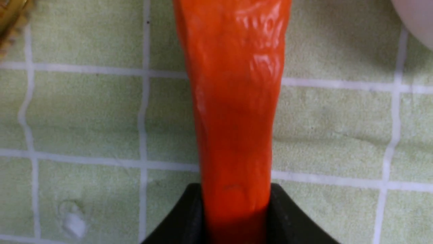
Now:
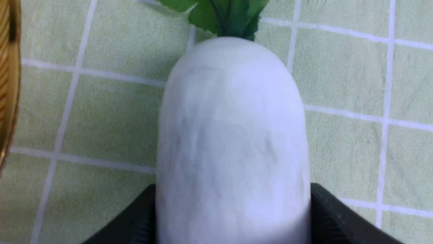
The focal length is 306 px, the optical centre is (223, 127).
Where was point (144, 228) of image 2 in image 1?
on the gripper
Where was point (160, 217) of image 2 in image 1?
on the gripper
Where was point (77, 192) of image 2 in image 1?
out of view
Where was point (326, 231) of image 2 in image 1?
on the gripper
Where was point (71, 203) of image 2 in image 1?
out of view
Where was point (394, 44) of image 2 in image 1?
out of view
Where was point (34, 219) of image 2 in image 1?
out of view
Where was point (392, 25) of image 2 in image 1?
out of view
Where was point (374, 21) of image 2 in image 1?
out of view
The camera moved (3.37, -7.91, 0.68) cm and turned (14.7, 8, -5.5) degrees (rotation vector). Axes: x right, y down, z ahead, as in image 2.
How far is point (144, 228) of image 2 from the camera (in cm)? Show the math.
In image 1: it moves with the camera, so can't triangulate
Estimated depth ≈ 9.0 cm
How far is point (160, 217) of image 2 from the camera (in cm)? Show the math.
In image 1: it moves with the camera, so can't triangulate
Estimated depth ≈ 9.1 cm
